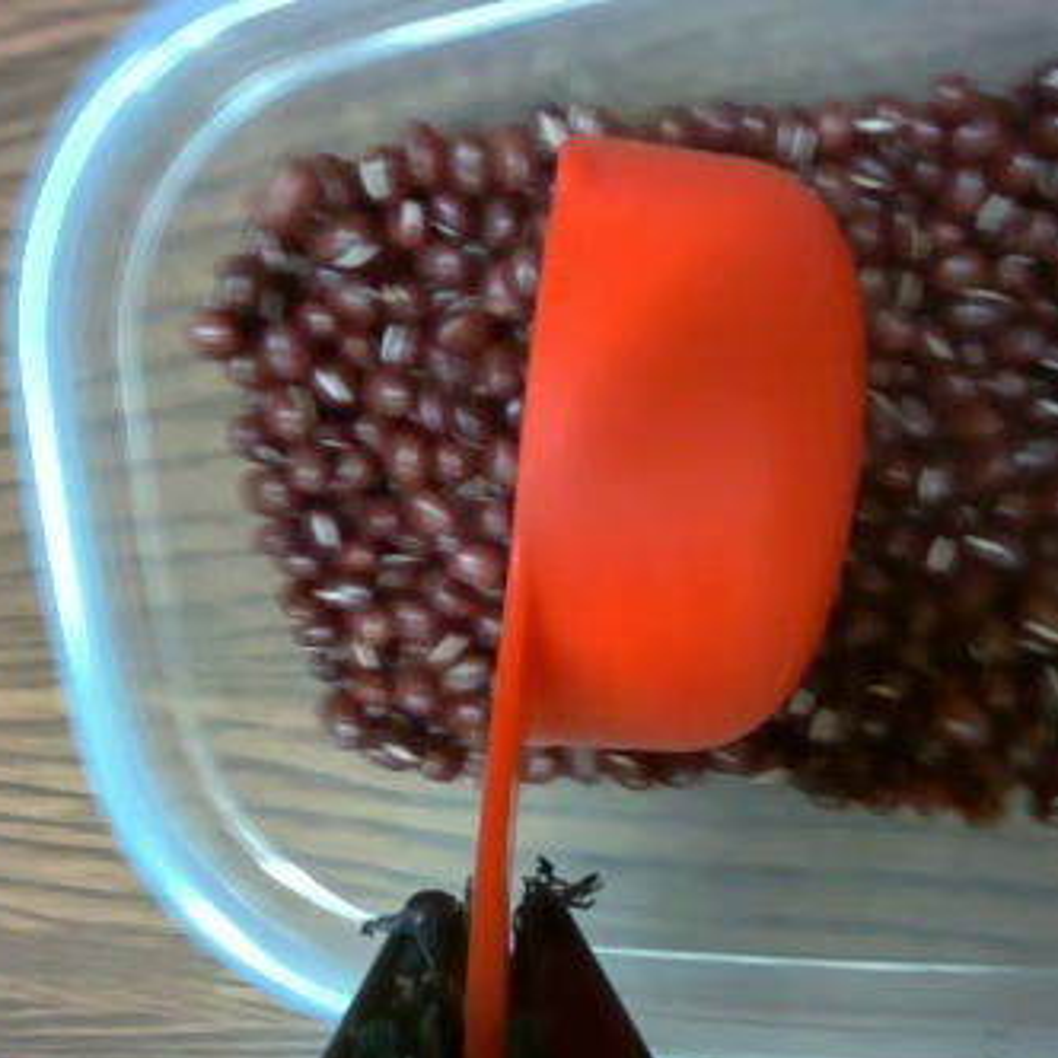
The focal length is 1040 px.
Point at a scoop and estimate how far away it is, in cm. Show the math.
Pixel: (699, 345)
Opposite edges: (504, 636), (802, 672)
Size in pixels = sqrt((802 - 504)**2 + (672 - 636)**2) = 300 px
Physical size ~ 3.1 cm
Depth = focal length * physical size / size in pixels = 1040 * 3.1 / 300 = 10.7 cm
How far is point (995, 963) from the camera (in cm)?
16.9
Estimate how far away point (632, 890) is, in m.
0.184
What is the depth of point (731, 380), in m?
0.098
